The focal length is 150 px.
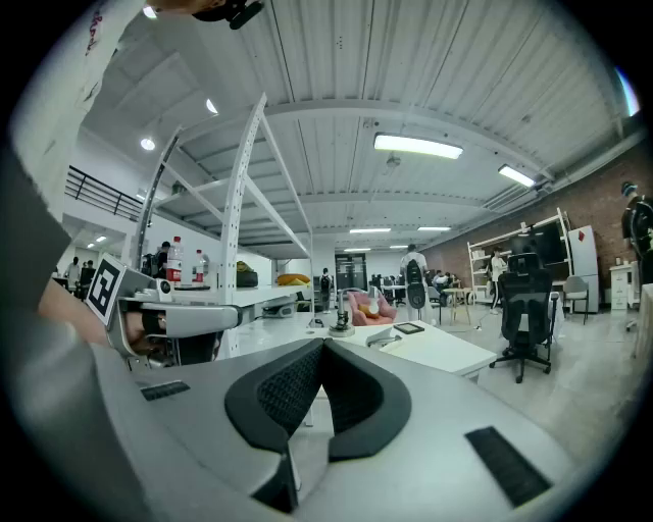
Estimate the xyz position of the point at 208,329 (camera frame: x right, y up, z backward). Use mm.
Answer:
(-122, -74, -128)

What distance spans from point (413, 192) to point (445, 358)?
137.07 inches

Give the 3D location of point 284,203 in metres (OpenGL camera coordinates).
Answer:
(-0.429, 0.558, -1.467)

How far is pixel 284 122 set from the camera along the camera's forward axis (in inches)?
56.64

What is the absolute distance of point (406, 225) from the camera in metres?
4.825

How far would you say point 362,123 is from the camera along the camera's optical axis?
148.6cm

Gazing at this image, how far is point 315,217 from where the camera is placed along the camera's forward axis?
13.766 ft

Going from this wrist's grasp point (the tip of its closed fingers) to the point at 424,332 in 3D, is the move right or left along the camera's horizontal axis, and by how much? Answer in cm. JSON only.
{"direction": "right", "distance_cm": 50.9}

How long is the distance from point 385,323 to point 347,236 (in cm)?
341.6

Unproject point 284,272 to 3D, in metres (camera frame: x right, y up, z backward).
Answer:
(-0.663, -0.219, -2.334)

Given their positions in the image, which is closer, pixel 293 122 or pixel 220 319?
pixel 220 319

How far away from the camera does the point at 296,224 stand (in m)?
2.057

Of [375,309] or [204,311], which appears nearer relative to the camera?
[204,311]

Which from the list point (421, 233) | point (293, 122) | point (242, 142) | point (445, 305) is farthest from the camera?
point (421, 233)

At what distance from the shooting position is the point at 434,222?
4527 millimetres

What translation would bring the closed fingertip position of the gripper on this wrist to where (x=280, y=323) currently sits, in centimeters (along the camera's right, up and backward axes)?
(-47.8, -62.3, -138.2)

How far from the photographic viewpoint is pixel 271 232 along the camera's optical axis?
112.3 cm

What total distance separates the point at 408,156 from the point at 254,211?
2.469 metres

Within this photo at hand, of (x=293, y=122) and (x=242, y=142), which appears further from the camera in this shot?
(x=293, y=122)

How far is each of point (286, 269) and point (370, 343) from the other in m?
1.981

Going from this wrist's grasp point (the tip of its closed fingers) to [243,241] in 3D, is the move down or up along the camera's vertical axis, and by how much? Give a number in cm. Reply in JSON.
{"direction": "up", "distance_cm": 21.1}

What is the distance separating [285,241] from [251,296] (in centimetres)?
93.2

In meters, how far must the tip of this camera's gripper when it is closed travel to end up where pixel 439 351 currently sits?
0.646

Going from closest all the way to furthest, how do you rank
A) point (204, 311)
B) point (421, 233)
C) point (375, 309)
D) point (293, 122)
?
1. point (204, 311)
2. point (375, 309)
3. point (293, 122)
4. point (421, 233)

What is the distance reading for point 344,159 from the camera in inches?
83.92

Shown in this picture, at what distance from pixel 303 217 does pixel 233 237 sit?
1.500 metres

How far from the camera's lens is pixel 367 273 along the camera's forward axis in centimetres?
538.8
